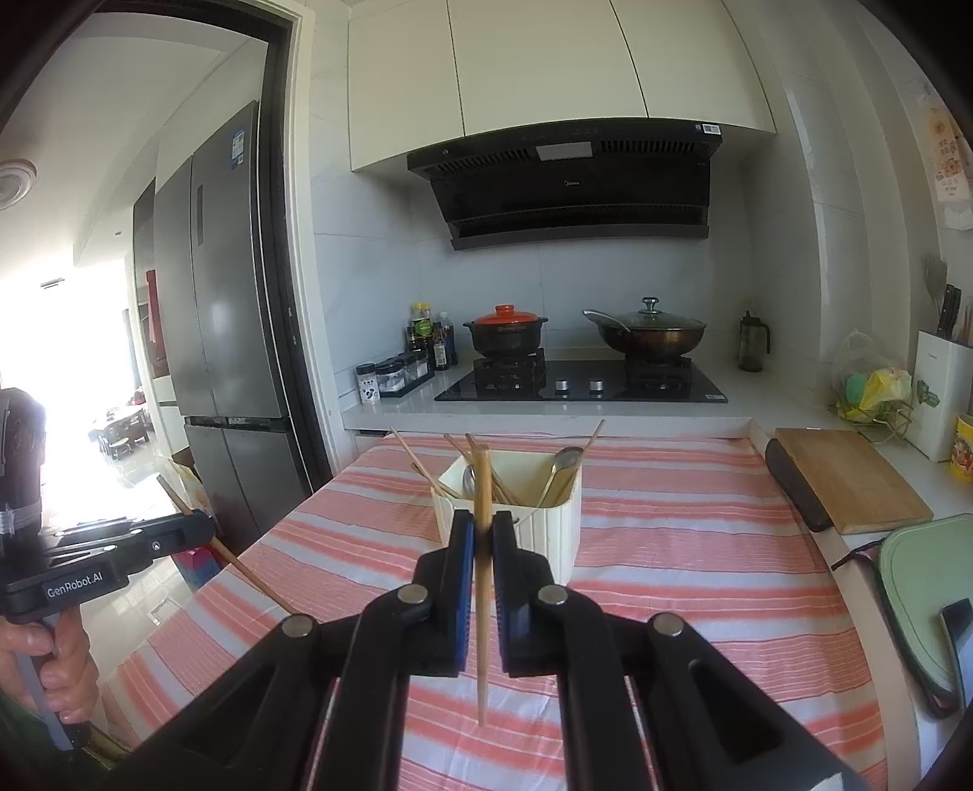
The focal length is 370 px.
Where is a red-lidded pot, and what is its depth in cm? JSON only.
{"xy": [502, 333], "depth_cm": 103.6}
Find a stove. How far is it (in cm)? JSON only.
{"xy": [532, 377], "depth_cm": 106.3}
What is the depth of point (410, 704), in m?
0.278
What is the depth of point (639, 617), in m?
0.345
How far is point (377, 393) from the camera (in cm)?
103.8
